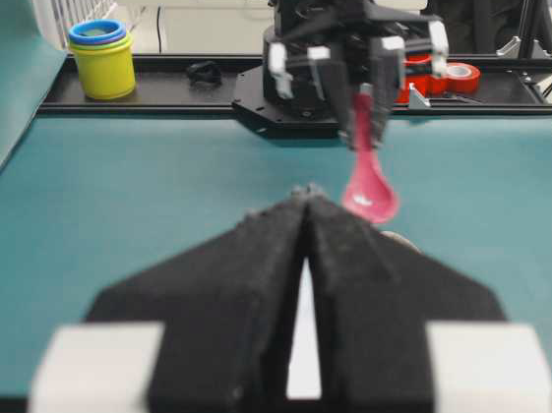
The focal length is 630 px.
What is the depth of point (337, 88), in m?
0.441
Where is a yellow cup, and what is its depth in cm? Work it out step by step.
Location: (101, 59)
Edge pixels: (79, 73), (133, 65)
Size in pixels = sqrt((133 - 79)^2 + (73 - 65)^2) = 55 px
Real size: about 6.9 cm
Distance from the camera = focal length * real size / size in pixels = 630 * 6.9 / 55 = 79.0 cm
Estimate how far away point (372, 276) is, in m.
0.071
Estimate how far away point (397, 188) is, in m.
0.644
